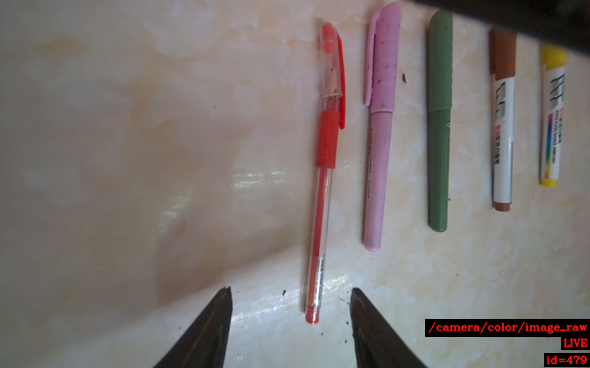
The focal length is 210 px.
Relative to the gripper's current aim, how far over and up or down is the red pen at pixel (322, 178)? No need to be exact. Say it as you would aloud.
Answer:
right: two centimetres, up: three centimetres
